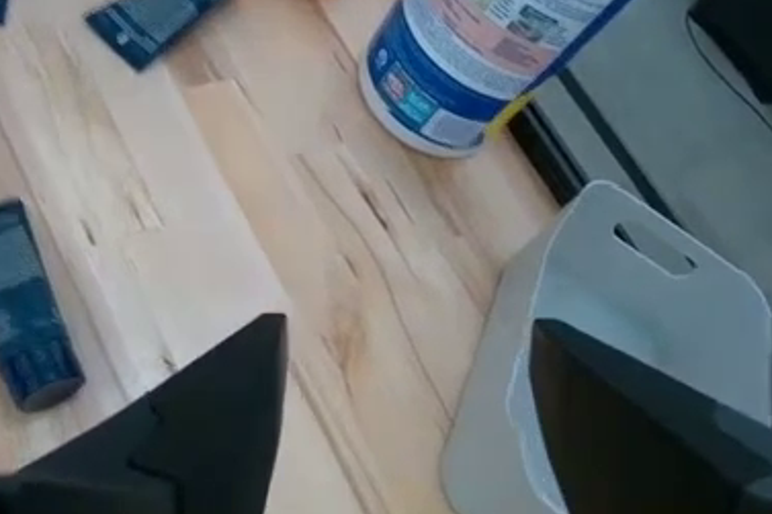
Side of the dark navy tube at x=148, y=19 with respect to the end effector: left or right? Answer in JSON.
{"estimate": "left"}

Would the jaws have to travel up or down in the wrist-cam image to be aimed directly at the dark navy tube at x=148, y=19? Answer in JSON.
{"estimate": "up"}

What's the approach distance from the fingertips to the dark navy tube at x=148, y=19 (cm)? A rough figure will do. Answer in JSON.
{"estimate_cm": 32}

